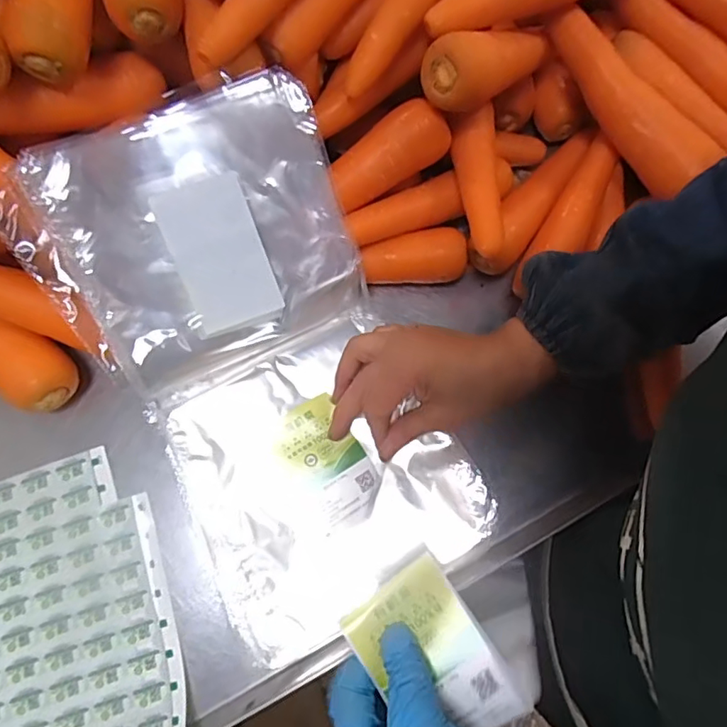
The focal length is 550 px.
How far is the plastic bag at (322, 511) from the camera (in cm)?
40.6
